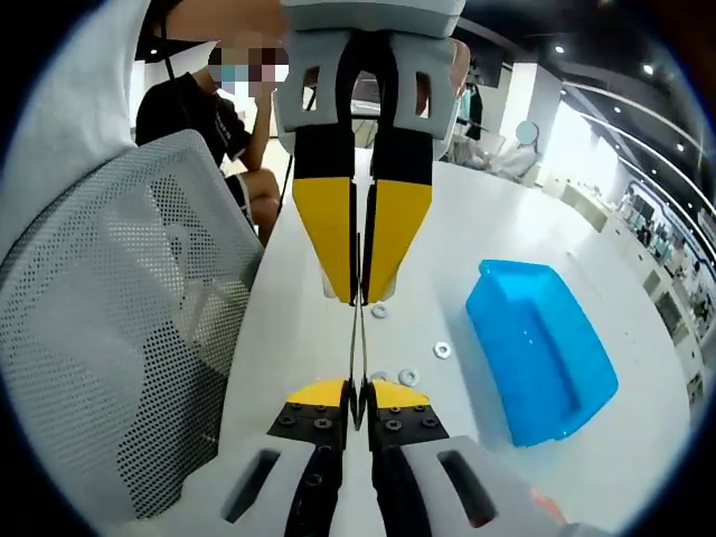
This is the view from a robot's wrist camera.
- camera range to point (512, 165) (centimetres): 164.6
- point (512, 165)–point (498, 227) distance (centimetres): 191.9
- point (226, 205) ↔ point (255, 157) distance (centimetres): 64.6
- camera range to point (293, 275) (centimetres): 22.7
- farther from camera (point (255, 157) vs point (189, 365)): point (255, 157)
- point (228, 446) camera distance (centimetres): 10.3
